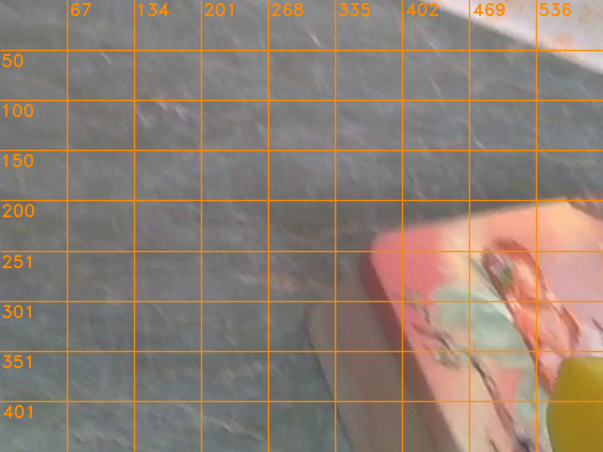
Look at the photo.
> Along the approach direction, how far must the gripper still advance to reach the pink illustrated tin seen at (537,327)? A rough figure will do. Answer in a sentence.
Projected onto the approach axis, the distance from the fingertips to the pink illustrated tin seen at (537,327) comes to 16 cm.
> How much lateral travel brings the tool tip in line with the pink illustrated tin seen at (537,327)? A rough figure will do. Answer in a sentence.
The horizontal offset in the image from the tool tip to the pink illustrated tin seen at (537,327) is 14 cm to the right.
